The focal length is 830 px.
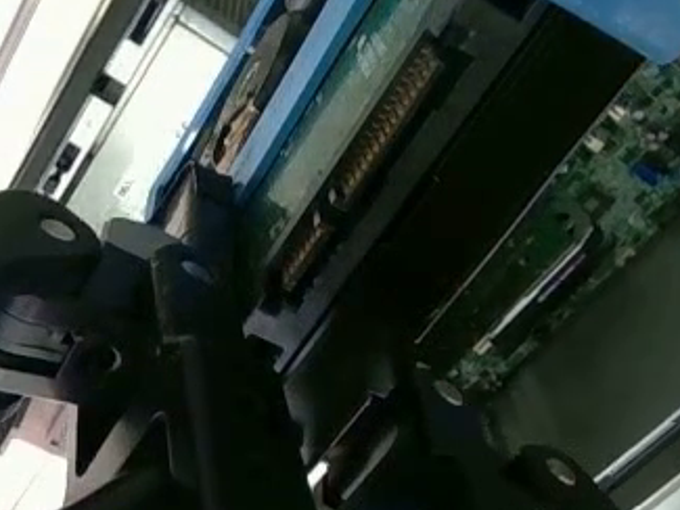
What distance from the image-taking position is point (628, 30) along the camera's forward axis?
110mm

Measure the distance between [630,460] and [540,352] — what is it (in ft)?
0.499

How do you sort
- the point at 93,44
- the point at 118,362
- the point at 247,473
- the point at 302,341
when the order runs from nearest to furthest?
the point at 247,473, the point at 118,362, the point at 302,341, the point at 93,44

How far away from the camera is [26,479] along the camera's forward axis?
25.59 inches

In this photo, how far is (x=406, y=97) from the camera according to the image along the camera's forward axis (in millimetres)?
120

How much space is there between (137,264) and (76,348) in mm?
16

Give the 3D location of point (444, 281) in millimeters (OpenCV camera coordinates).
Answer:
(16, 4, 131)

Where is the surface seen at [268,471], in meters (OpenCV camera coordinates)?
(-0.007, 0.022, 0.082)

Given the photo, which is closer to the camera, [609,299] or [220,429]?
[220,429]

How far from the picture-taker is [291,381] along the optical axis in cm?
13.4

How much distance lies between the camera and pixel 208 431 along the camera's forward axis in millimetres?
82

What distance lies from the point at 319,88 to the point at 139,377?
65 millimetres

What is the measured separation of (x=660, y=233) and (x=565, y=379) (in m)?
0.110

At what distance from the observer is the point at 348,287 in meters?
0.131

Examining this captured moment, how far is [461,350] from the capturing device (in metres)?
0.511

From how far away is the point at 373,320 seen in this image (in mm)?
132

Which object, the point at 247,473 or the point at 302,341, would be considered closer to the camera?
the point at 247,473

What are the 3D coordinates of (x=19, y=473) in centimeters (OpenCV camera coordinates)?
(-26.2, 18.0, 64.6)

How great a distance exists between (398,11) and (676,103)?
435 mm

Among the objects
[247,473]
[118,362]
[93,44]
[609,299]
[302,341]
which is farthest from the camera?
[609,299]

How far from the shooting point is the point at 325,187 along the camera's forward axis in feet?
0.415

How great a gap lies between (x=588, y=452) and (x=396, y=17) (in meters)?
0.407

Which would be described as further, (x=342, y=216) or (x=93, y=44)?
(x=93, y=44)
